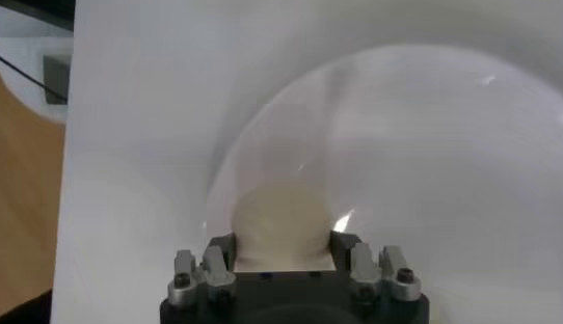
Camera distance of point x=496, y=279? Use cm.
Roughly 26 cm.
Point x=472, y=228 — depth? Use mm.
Roughly 267 mm from the viewpoint.
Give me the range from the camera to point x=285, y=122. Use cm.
It's about 27 cm away.
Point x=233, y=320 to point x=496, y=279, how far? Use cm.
The distance is about 23 cm.
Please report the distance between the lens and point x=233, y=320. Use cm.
Roughly 13 cm.
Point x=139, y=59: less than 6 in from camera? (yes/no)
No
